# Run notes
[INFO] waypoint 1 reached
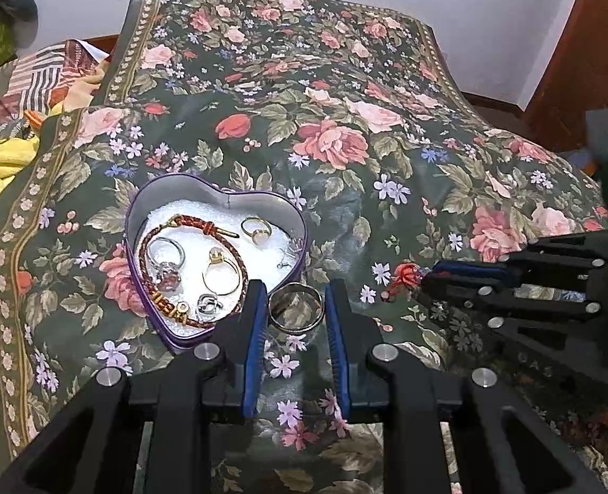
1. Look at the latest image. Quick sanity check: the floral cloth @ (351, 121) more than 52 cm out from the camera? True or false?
false
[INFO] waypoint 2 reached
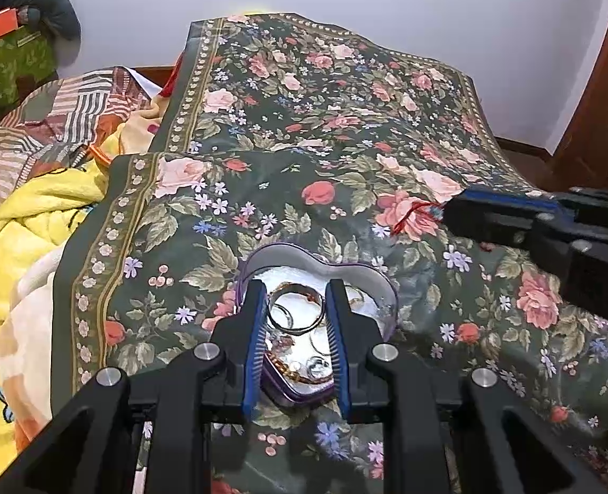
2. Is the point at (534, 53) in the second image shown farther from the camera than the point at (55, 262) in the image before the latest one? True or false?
true
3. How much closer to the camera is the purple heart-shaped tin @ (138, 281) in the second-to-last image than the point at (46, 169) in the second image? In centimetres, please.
33.8
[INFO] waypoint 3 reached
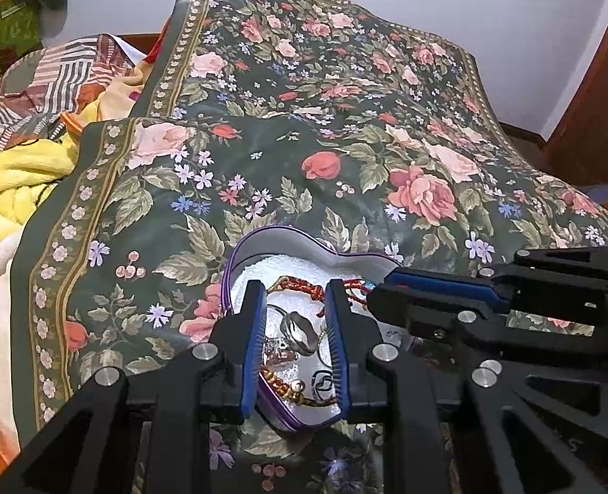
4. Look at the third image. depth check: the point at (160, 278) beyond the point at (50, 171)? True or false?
false
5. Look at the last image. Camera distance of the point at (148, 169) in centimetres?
20.9
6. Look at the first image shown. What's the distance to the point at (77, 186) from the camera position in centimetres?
19.7
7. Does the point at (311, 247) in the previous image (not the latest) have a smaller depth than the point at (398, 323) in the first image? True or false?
false
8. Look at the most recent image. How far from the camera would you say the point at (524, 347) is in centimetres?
8.2
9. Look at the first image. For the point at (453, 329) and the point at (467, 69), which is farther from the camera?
point at (467, 69)
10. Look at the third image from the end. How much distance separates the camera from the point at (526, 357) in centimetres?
10.6
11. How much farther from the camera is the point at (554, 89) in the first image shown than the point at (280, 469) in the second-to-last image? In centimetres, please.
131.6
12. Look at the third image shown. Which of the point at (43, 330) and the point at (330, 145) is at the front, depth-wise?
point at (43, 330)
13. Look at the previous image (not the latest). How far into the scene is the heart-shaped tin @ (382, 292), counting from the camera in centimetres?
21.8
